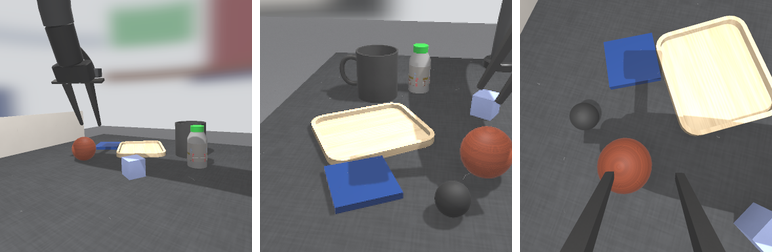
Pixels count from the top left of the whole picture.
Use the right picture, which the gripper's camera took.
Input: How far does the camera sit from the tray seen at (716,76)? In metres, please. Round it.
Output: 0.23
Input: What's the straight distance from the ball seen at (625,165) over to the tray seen at (716,76)? In metres, please. Round it.
Output: 0.19
Input: Looking at this photo, what's the depth of the surface at (701,15)? In metres, please. Round it.
Output: 0.26
Input: Guess how far the ball seen at (625,165) is from the lens. In metres, please. Round it.
Output: 0.15
